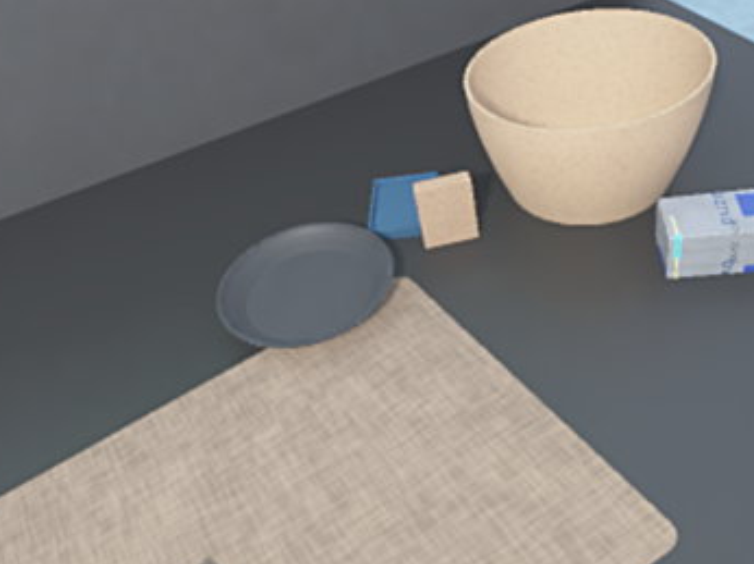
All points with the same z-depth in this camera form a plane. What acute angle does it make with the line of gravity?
41°.
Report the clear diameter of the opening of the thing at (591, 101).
19.5cm.
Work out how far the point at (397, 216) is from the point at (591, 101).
22.3cm.
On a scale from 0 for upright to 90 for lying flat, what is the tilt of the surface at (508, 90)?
14°.
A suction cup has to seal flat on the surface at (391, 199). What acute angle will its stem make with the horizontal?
90°.
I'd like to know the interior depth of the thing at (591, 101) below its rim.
11.2cm.
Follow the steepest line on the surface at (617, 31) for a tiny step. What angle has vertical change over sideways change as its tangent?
83°.
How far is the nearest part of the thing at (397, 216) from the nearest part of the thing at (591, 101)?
6.0cm.
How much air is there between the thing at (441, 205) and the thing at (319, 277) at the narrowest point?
3.4cm.
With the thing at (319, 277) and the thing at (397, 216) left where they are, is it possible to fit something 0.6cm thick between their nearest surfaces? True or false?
True.
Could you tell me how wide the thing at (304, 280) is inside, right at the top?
14.9cm.
